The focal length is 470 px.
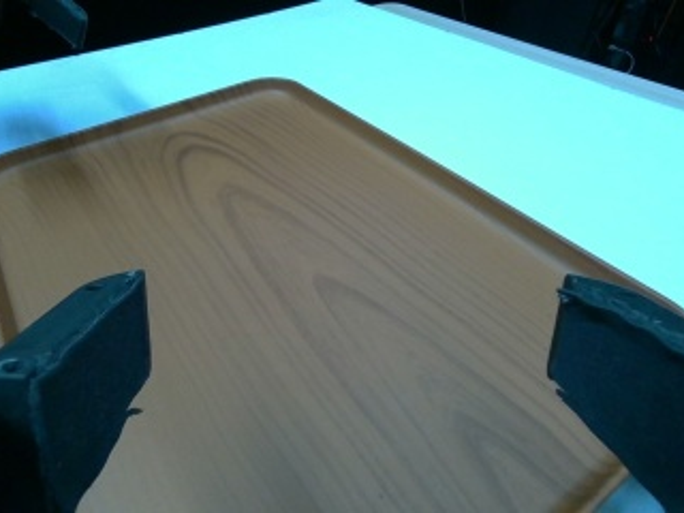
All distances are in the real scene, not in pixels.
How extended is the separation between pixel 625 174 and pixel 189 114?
335 millimetres

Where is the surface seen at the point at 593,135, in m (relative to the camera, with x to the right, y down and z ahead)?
(0.192, -0.093, 0.372)

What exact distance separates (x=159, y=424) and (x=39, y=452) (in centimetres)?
14.3

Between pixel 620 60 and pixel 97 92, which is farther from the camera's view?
pixel 620 60

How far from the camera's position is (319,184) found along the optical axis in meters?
0.314

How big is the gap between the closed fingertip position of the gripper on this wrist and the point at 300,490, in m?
0.099

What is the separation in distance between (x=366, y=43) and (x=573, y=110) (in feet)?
0.771

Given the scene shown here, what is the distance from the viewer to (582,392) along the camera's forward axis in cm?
8.7

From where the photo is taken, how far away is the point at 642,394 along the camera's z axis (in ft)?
0.245

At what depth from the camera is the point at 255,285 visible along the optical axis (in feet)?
0.807

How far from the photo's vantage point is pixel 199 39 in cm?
53.8

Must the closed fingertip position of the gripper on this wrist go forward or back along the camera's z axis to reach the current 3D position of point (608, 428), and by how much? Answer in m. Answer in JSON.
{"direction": "back", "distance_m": 0.031}

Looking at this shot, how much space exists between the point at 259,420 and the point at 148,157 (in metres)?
0.237

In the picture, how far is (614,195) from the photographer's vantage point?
0.315 metres

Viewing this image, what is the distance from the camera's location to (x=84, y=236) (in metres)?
0.274

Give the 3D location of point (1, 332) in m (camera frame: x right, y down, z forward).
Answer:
(-0.159, 0.036, 0.203)

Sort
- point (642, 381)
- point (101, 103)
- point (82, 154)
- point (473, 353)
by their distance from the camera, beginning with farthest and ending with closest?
point (101, 103), point (82, 154), point (473, 353), point (642, 381)

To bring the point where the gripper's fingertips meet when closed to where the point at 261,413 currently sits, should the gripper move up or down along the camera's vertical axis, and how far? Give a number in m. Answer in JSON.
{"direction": "down", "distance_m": 0.059}

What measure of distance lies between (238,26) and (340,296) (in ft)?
1.543

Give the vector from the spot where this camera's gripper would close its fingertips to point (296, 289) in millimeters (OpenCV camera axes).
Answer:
(-24, 11, 131)

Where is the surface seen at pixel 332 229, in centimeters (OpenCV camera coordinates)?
(-0.6, -1.6, 28.0)

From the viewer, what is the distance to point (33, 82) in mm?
448

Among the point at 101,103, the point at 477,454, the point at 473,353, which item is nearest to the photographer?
the point at 477,454

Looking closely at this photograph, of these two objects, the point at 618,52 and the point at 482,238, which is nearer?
the point at 482,238

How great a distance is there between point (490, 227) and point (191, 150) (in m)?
0.222

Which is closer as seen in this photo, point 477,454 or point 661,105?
point 477,454

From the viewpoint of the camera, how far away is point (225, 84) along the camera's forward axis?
0.440 meters
